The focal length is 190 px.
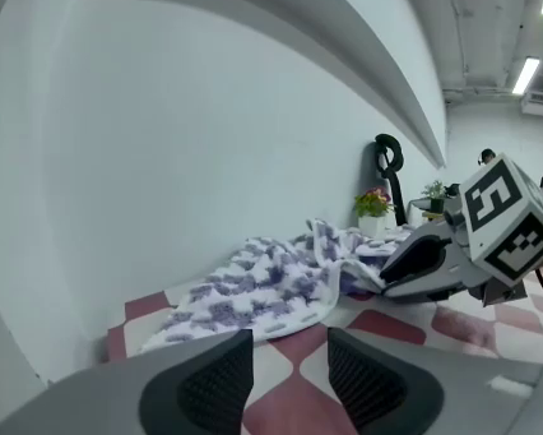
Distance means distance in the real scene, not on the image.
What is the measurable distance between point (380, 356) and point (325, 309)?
0.615 ft

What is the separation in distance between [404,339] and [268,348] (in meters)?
0.15

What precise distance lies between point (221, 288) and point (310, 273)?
128mm

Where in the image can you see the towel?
(258, 286)

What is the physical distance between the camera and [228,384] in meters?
0.07

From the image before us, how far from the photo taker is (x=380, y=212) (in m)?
0.53

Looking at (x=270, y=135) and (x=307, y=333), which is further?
(x=270, y=135)

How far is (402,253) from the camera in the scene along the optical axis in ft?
0.69

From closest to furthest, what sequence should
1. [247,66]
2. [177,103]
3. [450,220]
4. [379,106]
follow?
[450,220], [177,103], [247,66], [379,106]

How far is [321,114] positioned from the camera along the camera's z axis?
23.42 inches

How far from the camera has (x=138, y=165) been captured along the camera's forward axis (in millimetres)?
306

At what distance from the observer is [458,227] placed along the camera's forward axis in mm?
145

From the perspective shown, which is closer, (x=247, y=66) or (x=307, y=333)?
(x=307, y=333)

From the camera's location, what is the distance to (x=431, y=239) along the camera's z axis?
17.8 centimetres

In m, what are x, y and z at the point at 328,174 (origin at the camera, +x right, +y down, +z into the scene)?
(0.196, -0.155, 0.650)

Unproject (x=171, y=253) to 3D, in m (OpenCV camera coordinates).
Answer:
(-0.197, 0.067, 0.356)

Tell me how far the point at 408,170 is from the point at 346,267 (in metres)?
1.67

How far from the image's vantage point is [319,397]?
11.8 cm
